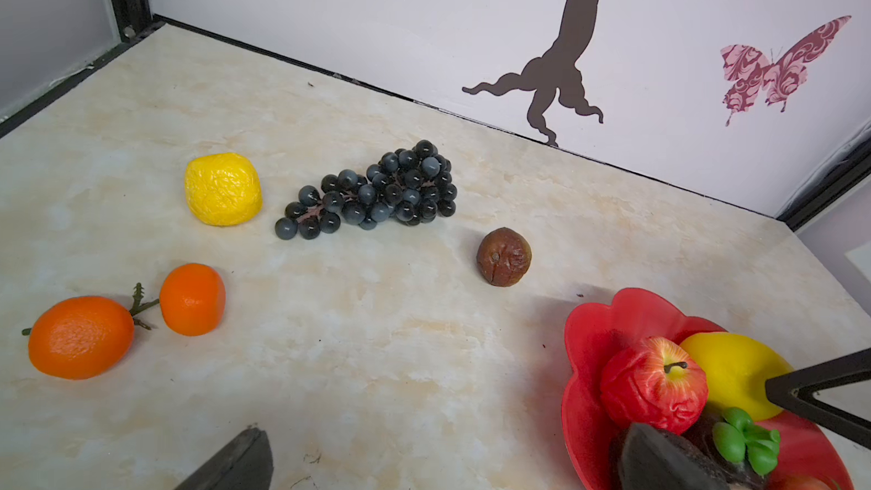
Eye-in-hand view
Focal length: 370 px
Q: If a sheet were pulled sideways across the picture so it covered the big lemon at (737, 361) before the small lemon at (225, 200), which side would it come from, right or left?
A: right
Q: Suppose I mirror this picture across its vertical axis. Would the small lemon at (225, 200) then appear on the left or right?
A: right
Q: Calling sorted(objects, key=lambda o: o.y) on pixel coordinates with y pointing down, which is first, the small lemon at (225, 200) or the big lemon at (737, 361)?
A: the small lemon
